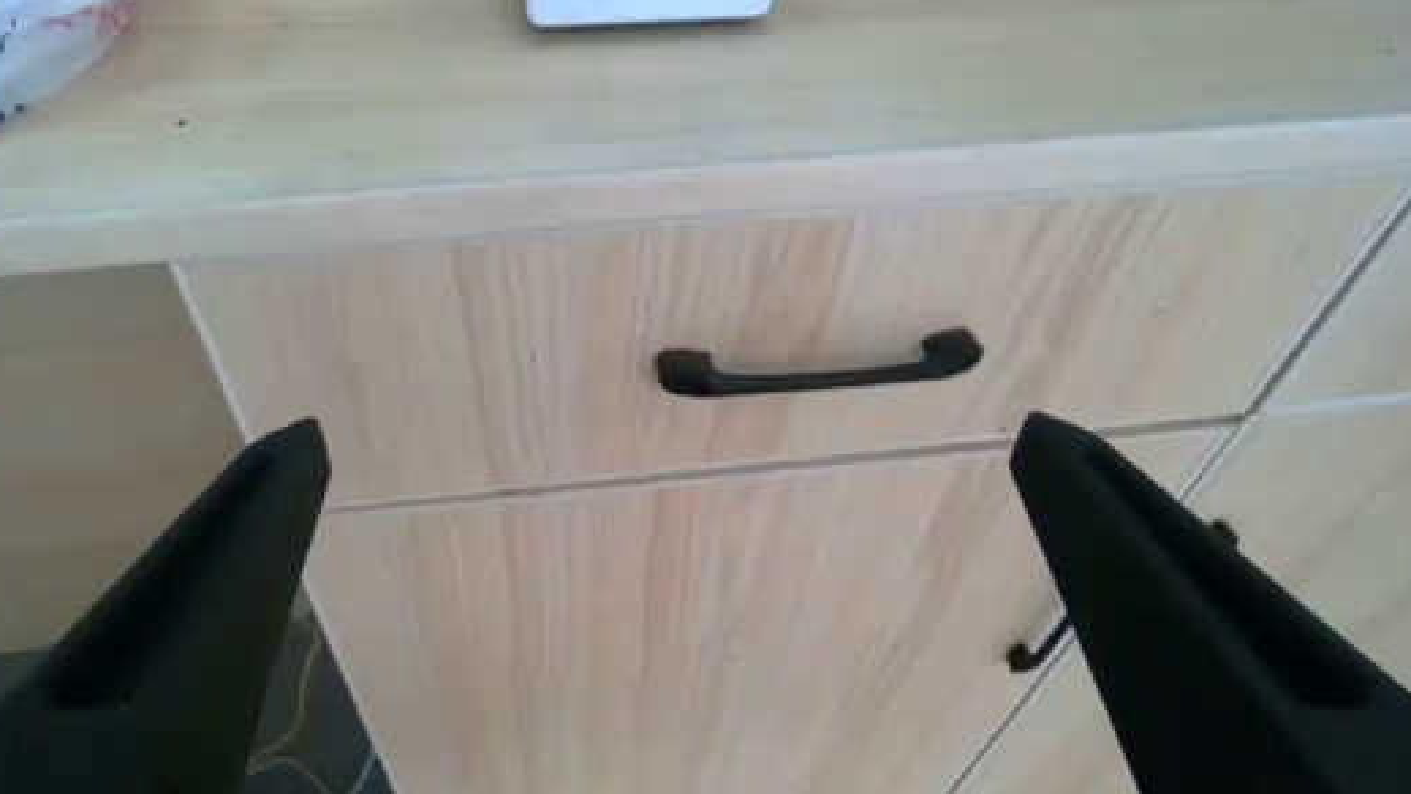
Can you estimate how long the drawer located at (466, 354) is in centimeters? 44.8 centimeters
